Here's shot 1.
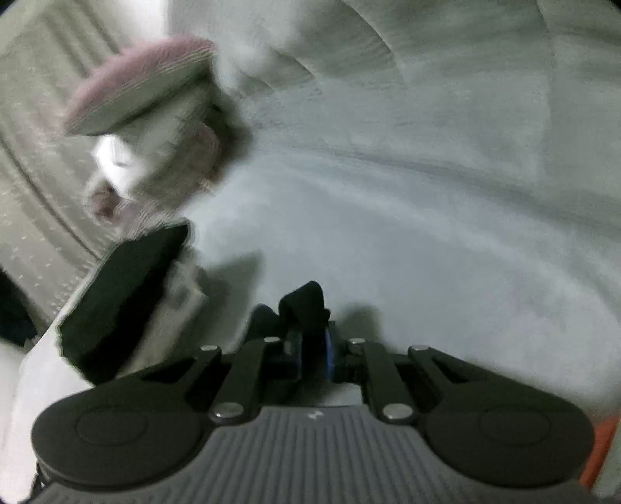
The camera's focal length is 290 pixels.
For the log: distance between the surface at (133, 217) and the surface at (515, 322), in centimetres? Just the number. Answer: 89.1
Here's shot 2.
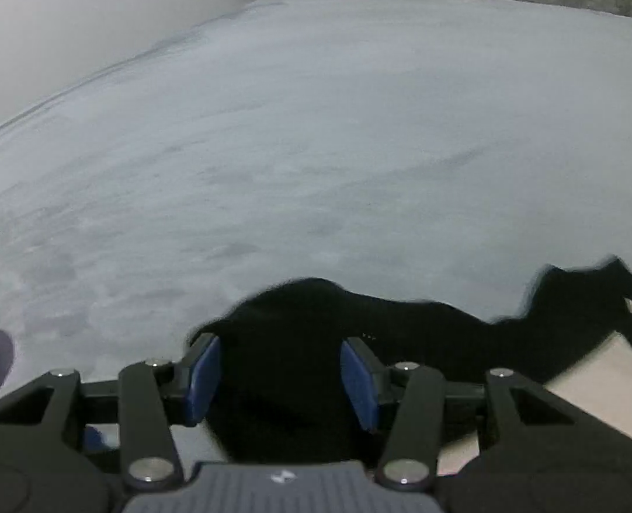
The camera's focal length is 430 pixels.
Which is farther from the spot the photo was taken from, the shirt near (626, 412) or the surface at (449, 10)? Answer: surface at (449, 10)
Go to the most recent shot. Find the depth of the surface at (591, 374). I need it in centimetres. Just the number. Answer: 18.1
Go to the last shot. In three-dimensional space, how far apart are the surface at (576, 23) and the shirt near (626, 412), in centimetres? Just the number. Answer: 95.6
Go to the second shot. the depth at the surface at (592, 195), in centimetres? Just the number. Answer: 29.1
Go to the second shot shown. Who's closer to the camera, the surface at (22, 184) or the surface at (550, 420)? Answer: surface at (550, 420)
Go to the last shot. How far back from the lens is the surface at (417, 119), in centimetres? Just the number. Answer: 42.8
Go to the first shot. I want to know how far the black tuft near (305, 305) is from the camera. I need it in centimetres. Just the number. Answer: 13.4
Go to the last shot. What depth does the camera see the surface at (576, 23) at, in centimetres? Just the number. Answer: 75.5
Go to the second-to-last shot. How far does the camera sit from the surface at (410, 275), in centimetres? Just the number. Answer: 17.4
